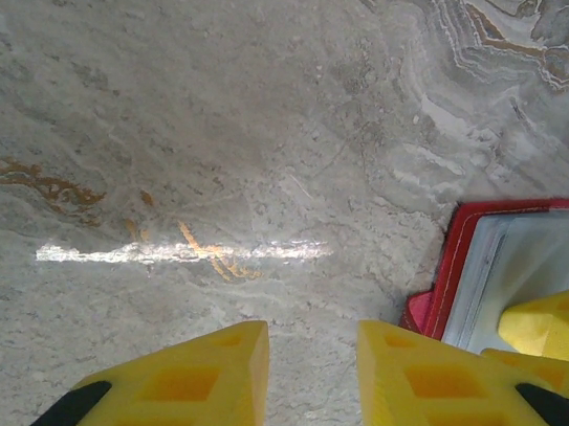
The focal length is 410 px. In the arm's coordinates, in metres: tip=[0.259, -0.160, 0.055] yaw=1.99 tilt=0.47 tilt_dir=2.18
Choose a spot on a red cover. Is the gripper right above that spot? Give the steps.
Red cover: at (425, 313)
Where the gripper would land: (250, 255)
Offset right in the image ~ 0.075 m
Offset up in the image ~ -0.048 m
Image right, in the arm's axes = (cos(yaw), sin(yaw)) = (cos(1.99), sin(1.99)) = (-0.407, 0.913)
Image up, in the arm's axes = (-sin(yaw), cos(yaw)) = (-0.913, -0.407)
Move = offset right * image right + offset up * image up = 0.075 * (-0.407, 0.913) + (-0.048) * (-0.913, -0.407) = (0.013, 0.088) m
Target = tip + move = (0.259, -0.160) + (0.013, 0.088) = (0.272, -0.072) m
Length of the move = sqrt(0.013**2 + 0.088**2) = 0.089 m
Lined up (within 0.02 m)? 0.089 >= 0.02, so no
